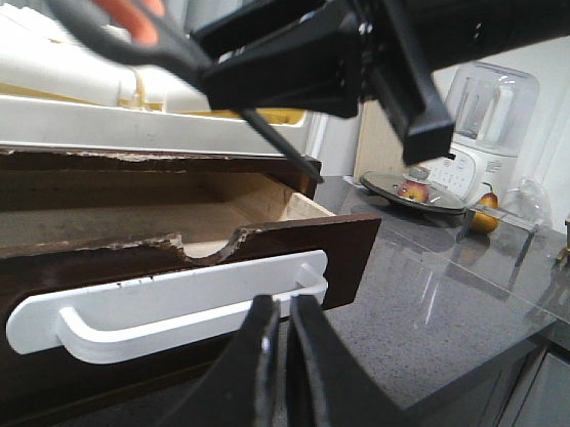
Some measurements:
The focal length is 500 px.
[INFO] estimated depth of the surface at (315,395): 7.5 cm
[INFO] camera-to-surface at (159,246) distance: 27.3 cm
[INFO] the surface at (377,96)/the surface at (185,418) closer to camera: the surface at (185,418)
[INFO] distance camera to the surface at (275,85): 23.4 cm
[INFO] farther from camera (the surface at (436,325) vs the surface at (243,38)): the surface at (436,325)
